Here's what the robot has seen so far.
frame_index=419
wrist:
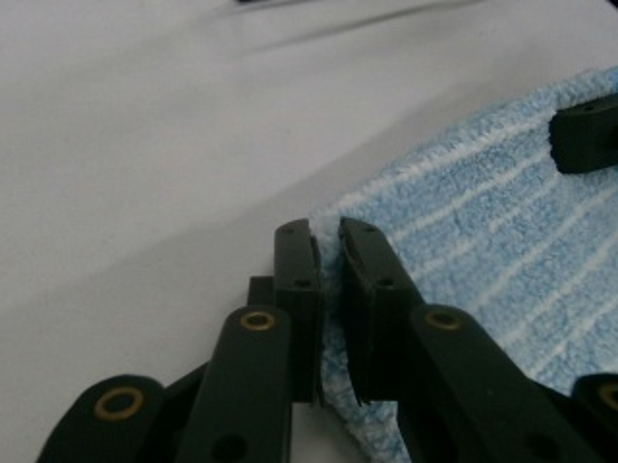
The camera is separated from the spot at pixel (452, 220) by 0.124 m.
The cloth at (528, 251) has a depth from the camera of 0.132 m.
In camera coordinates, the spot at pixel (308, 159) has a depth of 0.146 m.
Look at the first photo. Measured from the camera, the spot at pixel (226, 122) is 0.139 m away.
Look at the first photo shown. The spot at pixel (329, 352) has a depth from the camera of 0.092 m.
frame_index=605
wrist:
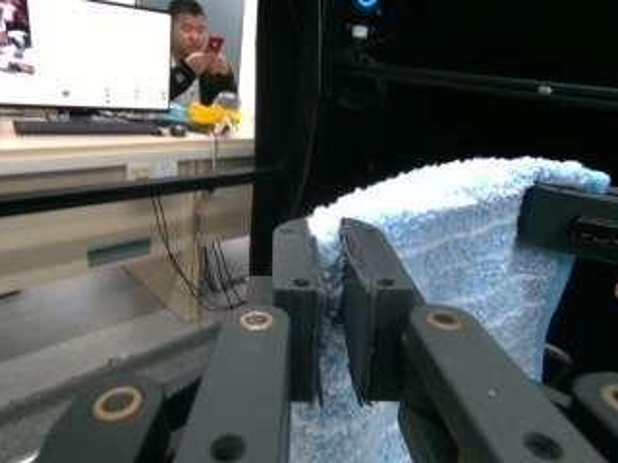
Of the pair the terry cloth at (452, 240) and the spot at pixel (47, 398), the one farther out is the spot at pixel (47, 398).
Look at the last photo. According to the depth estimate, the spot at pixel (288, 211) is 1.395 m from the camera.
